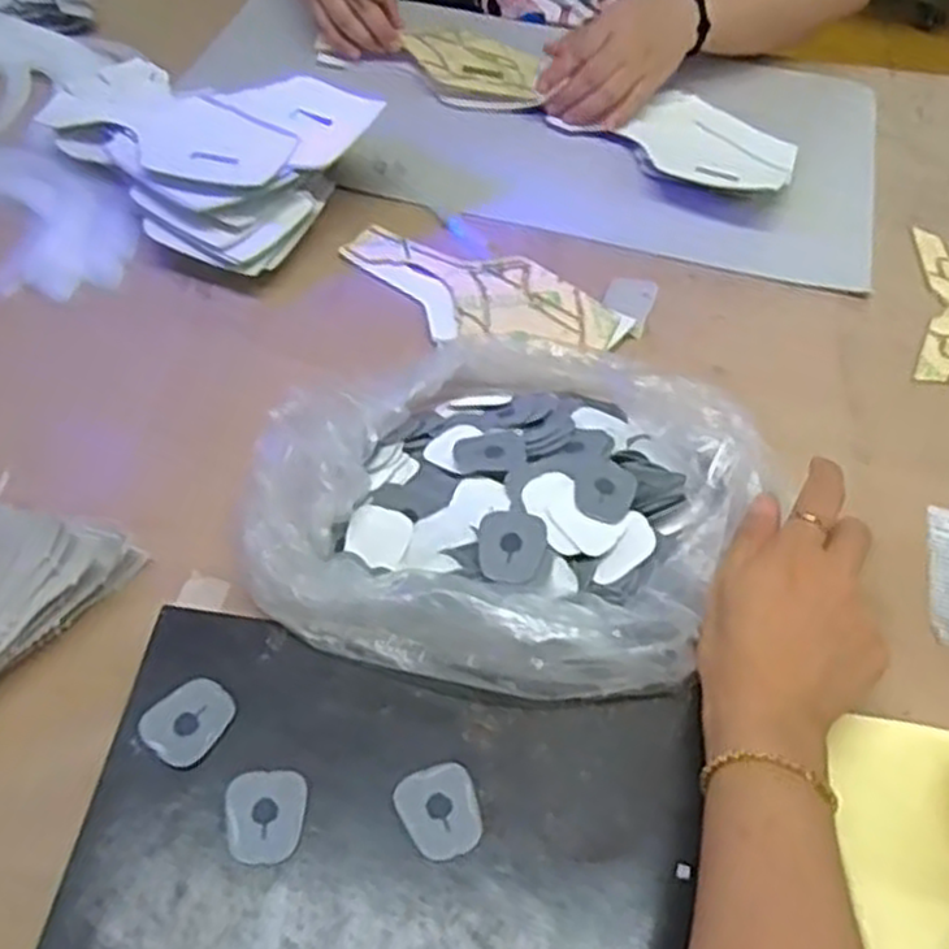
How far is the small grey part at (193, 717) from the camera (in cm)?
43.1
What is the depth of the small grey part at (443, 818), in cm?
41.0
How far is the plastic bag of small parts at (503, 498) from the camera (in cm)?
49.3
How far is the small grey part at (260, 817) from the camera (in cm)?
40.8
